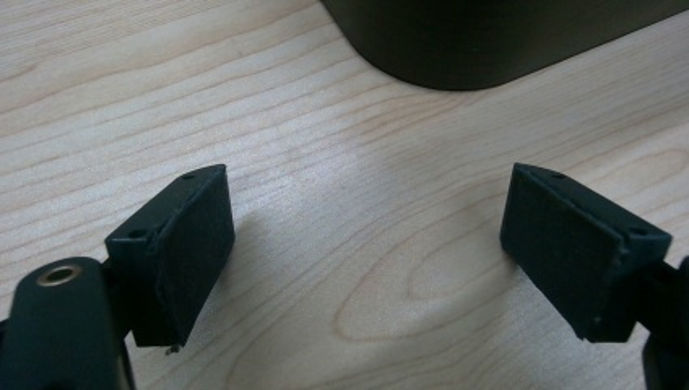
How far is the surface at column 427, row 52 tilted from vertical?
1 deg
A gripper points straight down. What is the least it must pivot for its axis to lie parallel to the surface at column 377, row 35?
1 deg
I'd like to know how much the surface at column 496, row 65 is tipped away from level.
89 deg
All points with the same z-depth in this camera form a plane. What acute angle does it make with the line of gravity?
65 deg
